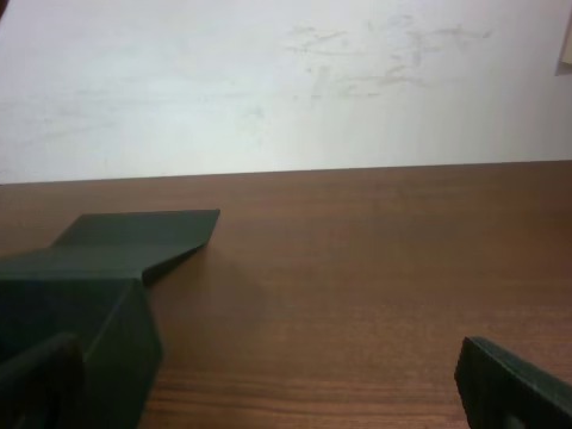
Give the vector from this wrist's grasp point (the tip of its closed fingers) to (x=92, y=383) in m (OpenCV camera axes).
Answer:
(-0.104, 0.060, 0.116)

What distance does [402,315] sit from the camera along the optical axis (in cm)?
35.9

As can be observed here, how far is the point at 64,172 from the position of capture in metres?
0.664

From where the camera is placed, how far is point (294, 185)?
0.596 m

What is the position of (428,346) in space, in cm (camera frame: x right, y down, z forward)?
(11.9, 11.1, 32.9)

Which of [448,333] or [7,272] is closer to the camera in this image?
[7,272]

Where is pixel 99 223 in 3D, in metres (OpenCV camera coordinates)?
(-0.260, 0.012, 0.527)

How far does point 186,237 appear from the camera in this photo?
481mm

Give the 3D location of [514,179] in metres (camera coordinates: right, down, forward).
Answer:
(0.330, -0.051, 0.571)

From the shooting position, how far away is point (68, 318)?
318 millimetres

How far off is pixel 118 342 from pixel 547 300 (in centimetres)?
36.8

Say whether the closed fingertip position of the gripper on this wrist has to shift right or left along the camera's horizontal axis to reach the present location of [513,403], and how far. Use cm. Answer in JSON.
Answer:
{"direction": "right", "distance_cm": 4.8}

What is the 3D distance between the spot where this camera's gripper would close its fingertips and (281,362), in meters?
0.245

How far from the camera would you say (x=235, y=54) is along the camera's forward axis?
55.8cm

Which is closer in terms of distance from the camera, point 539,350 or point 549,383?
point 549,383

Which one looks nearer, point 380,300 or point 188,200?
point 380,300

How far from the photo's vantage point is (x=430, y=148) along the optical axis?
61.7cm

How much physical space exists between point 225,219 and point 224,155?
15.8cm

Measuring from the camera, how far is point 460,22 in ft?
1.723

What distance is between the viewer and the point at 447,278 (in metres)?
0.398

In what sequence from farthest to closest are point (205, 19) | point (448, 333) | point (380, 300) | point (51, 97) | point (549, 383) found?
point (51, 97) > point (205, 19) > point (380, 300) > point (448, 333) > point (549, 383)

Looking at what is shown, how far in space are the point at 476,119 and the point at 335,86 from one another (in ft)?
0.715

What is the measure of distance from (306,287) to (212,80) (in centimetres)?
35.6

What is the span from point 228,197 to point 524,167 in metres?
0.455

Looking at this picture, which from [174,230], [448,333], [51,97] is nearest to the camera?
[448,333]

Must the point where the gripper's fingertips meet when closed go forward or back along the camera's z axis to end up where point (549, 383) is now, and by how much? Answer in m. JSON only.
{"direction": "back", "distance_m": 0.024}

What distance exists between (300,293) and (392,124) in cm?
33.7
